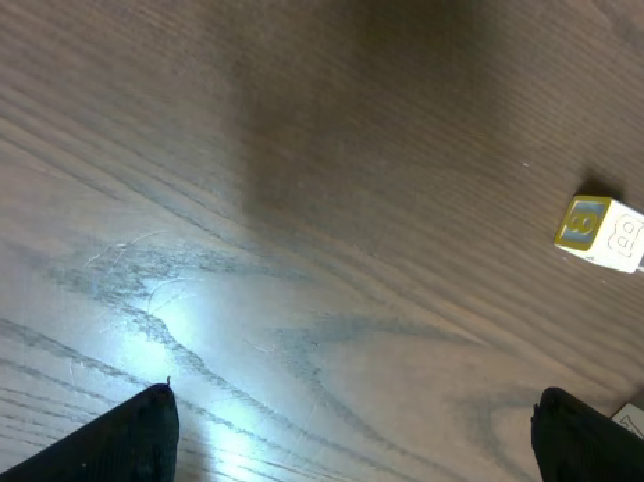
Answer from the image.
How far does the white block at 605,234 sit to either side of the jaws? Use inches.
Roughly 4.9 in to the right for the white block at 605,234.
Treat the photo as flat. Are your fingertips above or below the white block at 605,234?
The fingertips appear below the white block at 605,234 in the photo.
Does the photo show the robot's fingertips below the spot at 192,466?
No.
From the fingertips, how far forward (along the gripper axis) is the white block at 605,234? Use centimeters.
Around 13.3 cm forward.
